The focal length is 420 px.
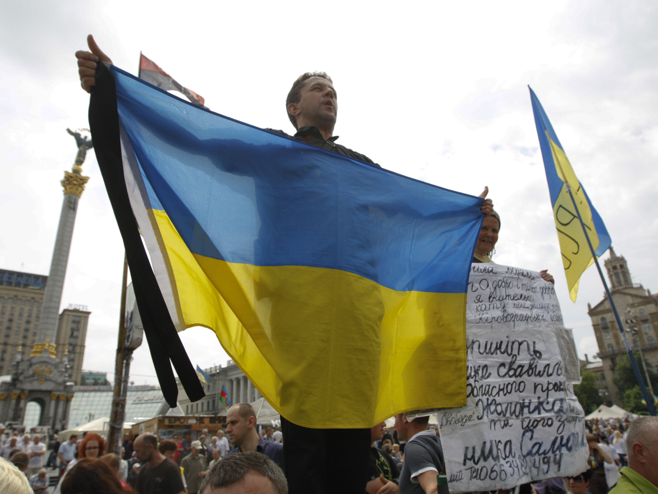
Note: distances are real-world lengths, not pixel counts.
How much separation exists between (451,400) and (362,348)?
31.1 inches

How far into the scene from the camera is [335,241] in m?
2.10

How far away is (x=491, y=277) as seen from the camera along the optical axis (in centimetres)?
284

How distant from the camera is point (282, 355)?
185 cm

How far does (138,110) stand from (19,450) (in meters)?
9.74

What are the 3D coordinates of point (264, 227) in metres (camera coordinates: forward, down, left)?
(2.12, -0.10, 0.32)

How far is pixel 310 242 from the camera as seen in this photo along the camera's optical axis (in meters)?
2.07

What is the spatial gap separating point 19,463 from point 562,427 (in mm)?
7588

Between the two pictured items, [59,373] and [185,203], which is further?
[59,373]

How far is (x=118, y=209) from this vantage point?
190cm

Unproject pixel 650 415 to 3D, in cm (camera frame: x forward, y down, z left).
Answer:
(404, 163, -312)

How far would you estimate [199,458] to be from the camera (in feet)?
26.0

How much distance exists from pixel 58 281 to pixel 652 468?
184ft

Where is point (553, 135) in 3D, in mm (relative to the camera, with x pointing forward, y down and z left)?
(5390, -1432, -2893)

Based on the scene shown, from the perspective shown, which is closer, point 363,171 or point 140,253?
point 140,253

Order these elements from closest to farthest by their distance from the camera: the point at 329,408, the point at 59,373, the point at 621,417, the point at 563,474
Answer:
the point at 329,408, the point at 563,474, the point at 621,417, the point at 59,373

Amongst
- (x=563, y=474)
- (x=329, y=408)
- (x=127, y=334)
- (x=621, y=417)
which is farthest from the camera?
(x=621, y=417)

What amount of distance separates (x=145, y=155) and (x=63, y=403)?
5449 cm

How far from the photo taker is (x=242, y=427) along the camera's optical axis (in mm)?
3994

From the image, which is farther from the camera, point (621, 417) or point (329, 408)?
point (621, 417)

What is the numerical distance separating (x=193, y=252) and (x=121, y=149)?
0.63 m

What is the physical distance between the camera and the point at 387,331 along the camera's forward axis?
7.51ft

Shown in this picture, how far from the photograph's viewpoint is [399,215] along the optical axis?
2.57m
